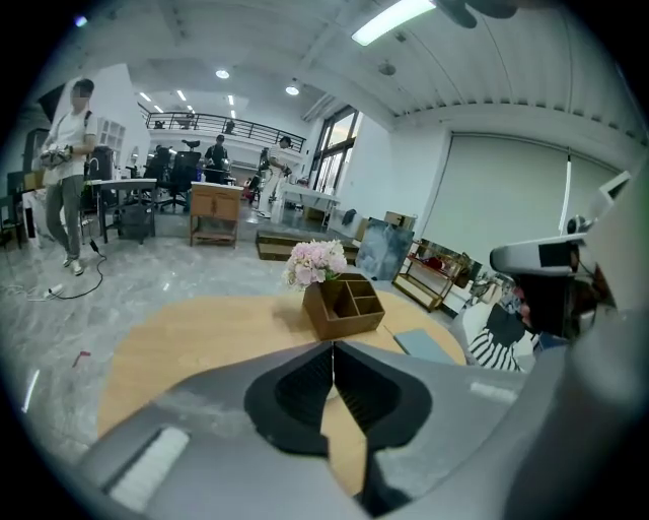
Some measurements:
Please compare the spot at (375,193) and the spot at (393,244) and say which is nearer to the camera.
the spot at (393,244)
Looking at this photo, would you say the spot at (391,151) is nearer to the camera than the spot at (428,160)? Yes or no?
no
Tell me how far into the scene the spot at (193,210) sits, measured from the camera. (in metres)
1.30 m
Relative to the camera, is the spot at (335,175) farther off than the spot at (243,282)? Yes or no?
yes
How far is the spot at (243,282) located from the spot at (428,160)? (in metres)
2.70 m
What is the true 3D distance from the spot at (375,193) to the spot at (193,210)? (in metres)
2.71 m
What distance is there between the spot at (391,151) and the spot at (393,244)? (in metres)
1.76 m
